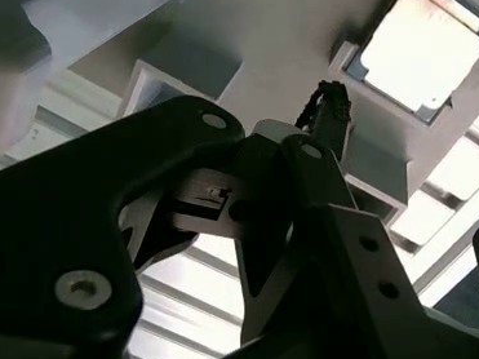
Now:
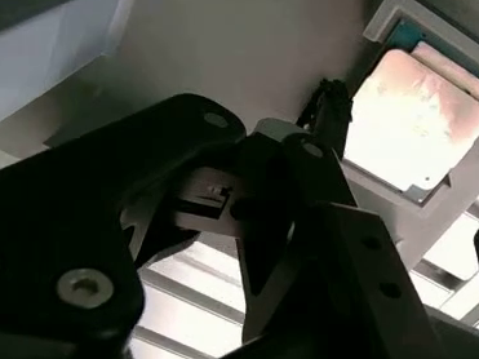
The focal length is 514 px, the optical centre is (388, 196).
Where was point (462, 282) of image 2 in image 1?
[462, 202]
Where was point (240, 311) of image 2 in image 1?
hidden
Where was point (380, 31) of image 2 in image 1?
out of view
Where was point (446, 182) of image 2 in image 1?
[448, 104]
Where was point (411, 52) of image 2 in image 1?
out of view
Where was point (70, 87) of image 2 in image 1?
[147, 23]
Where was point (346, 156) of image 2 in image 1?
[369, 80]
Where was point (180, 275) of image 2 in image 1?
hidden
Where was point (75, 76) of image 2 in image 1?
[152, 14]
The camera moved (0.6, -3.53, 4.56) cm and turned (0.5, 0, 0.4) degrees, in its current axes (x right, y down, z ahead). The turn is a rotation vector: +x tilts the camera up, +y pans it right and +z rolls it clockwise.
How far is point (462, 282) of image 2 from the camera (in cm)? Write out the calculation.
Same point in image 1: (462, 202)
Lens distortion: small
Without the rotation = (462, 202) rotated by (-0.5, 0, -0.4) degrees = (462, 206)
Parallax in y = 206 - 282 = -76 px
Pixels from centre = 206 - 196 = 10 px
Depth = (focal length · move down - pixels from centre · move ahead) / parallax = (514 · (-3.53) - 10 · 4.56) / (-76) = (-1814.42 - 45.6) / (-76) = -1860.02 / (-76) = 24.5 cm
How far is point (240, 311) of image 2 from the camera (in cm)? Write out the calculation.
Same point in image 1: hidden, so can't triangulate
Depth by eye ≈ 25.8 cm
